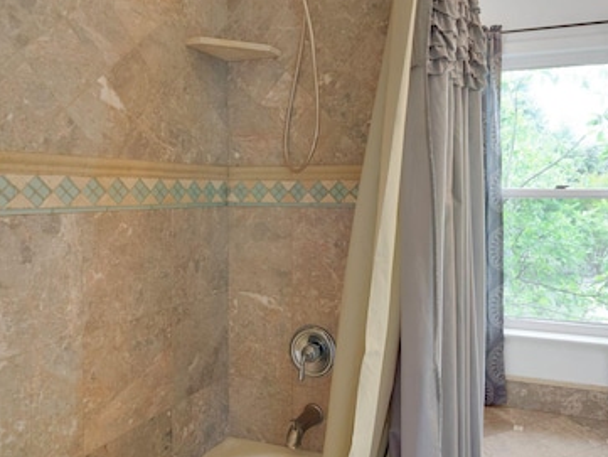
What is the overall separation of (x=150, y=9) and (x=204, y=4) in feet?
0.78

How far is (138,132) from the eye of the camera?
4.05 feet

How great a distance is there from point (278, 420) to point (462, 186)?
1020mm

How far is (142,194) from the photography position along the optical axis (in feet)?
4.13

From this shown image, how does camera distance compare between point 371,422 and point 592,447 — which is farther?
point 592,447

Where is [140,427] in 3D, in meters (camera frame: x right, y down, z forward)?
(-0.42, 0.53, 1.29)

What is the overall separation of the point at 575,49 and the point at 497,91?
1.73 ft

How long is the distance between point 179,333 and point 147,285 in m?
0.20

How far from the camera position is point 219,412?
1.59 metres

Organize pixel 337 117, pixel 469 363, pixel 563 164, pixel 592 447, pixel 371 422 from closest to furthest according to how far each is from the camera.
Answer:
pixel 371 422 → pixel 469 363 → pixel 337 117 → pixel 592 447 → pixel 563 164

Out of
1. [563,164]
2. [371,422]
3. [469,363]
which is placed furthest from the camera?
[563,164]

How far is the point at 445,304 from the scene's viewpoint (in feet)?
3.27

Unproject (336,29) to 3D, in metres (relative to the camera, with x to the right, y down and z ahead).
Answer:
(0.11, -0.65, 1.34)

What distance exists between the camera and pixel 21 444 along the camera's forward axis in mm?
1027

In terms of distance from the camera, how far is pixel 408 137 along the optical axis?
3.09ft

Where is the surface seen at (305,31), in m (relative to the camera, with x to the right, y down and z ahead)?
(0.02, -0.65, 1.37)

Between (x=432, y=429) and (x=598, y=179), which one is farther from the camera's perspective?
(x=598, y=179)

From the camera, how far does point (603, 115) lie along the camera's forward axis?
2314 mm

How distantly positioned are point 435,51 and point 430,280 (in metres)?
0.52

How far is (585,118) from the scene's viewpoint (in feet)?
7.77

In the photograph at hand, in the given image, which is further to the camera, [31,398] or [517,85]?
[517,85]

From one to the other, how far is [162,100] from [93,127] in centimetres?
23

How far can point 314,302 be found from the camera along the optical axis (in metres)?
1.44
